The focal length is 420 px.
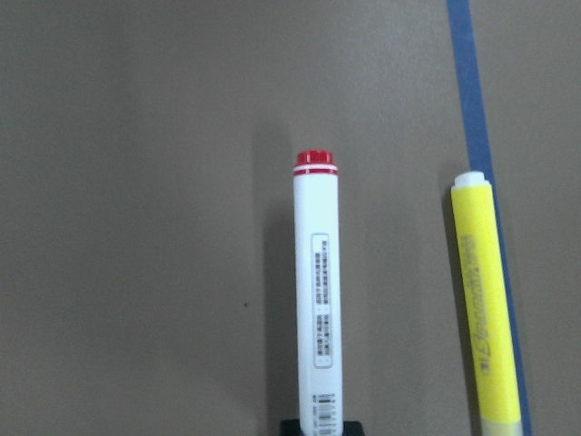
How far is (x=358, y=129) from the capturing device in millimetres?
184

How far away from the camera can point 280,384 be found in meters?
0.175

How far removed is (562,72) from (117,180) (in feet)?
0.664

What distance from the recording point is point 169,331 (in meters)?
0.175

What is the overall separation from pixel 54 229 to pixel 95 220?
0.018m

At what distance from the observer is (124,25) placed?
0.184m

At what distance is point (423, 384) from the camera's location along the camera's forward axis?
0.176m

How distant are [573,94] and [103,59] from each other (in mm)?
209

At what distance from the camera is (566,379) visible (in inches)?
7.04

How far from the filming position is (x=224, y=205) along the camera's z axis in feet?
0.590

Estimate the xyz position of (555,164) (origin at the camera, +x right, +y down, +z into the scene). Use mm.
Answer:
(117, -24, 186)

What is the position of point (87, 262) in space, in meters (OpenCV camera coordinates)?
(-0.085, 0.018, 0.176)

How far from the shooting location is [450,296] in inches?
7.07

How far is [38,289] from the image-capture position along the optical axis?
175 millimetres

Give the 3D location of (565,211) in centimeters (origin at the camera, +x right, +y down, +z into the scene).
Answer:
(12.0, -0.4, 18.4)

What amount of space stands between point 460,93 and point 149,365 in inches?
7.00

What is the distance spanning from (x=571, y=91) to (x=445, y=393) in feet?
0.475

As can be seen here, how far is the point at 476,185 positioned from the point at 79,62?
0.176 metres
